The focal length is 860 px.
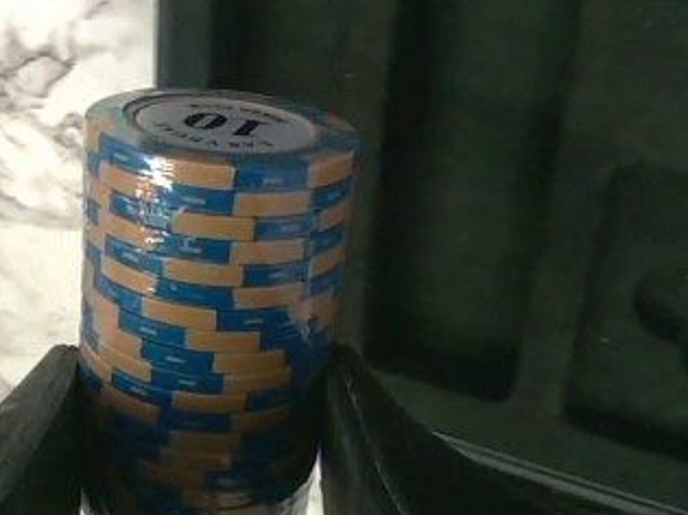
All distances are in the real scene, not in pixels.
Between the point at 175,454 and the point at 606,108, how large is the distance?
122mm

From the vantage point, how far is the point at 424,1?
0.210m

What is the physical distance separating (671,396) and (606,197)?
0.055 metres

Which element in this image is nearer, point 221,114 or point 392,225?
point 221,114

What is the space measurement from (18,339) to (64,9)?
0.149m

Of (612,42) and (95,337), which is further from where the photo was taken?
(612,42)

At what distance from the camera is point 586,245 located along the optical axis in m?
0.202

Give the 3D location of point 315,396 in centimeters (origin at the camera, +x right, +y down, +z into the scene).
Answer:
(-0.4, 2.1, 12.9)

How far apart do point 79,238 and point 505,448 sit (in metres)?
0.190

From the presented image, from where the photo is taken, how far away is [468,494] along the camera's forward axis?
0.273 ft

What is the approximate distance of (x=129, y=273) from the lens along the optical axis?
0.112m

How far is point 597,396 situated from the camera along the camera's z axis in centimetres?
22.0

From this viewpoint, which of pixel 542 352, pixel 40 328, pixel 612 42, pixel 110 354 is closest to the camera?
pixel 110 354

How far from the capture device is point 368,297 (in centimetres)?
23.1

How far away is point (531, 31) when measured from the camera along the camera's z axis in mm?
207

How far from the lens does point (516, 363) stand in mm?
222

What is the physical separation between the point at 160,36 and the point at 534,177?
105 millimetres

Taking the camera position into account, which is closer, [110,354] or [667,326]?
[110,354]

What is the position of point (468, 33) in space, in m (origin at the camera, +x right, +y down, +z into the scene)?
(0.030, -0.055, 0.214)

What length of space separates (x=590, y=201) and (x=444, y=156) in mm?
43

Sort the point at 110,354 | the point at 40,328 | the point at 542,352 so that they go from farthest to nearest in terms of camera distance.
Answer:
the point at 40,328 > the point at 542,352 > the point at 110,354

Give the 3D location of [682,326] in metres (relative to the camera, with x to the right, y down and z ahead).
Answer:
(0.080, 0.016, 0.214)

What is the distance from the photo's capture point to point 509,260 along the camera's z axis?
0.747 ft
